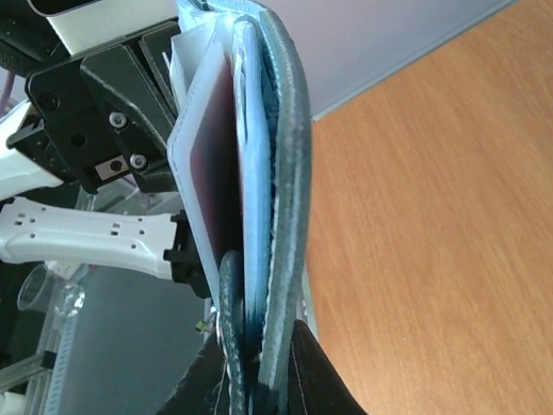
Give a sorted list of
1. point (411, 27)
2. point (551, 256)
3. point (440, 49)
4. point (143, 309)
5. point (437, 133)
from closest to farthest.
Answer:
point (551, 256)
point (437, 133)
point (440, 49)
point (411, 27)
point (143, 309)

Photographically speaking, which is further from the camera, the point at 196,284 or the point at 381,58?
the point at 381,58

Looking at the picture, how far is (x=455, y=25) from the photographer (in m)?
0.639

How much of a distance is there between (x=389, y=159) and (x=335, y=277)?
0.555 ft

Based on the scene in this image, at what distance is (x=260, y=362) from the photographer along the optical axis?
0.071 m

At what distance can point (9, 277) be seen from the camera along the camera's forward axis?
3.223 meters

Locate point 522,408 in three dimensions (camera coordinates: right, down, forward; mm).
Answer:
(198, 161, 348)

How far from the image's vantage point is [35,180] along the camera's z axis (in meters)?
0.336

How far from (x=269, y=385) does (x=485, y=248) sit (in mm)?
410

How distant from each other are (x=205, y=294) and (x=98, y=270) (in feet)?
1.436

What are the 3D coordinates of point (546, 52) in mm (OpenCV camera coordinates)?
(311, -178, 487)

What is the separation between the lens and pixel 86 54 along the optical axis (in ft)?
0.548

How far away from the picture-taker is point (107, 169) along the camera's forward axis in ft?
0.672

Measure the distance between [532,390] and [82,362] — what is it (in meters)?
0.672

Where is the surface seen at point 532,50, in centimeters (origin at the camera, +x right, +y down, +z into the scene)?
(30.2, -18.5, 49.8)

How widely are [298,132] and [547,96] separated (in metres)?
0.504

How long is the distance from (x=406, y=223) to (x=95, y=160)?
14.80 inches

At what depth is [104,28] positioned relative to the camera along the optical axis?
175 mm

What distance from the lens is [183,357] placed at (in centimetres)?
58.7

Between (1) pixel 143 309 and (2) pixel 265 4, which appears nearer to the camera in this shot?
(2) pixel 265 4

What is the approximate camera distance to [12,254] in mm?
442

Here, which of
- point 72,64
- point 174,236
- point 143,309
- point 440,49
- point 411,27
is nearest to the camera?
point 72,64

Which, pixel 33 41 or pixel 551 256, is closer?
pixel 33 41
